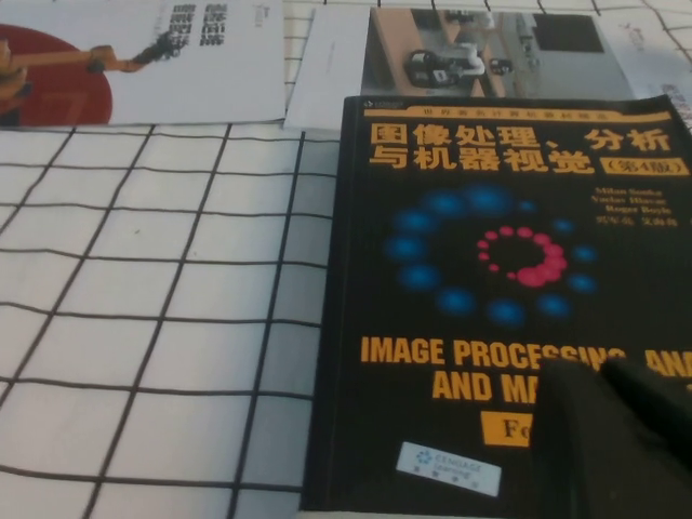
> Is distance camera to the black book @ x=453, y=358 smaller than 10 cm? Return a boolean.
False
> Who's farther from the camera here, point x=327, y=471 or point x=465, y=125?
point x=465, y=125
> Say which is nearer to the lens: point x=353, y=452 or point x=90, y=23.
point x=353, y=452
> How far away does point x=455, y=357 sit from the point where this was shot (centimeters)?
24.0
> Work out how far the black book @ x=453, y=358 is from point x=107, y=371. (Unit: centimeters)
14.4
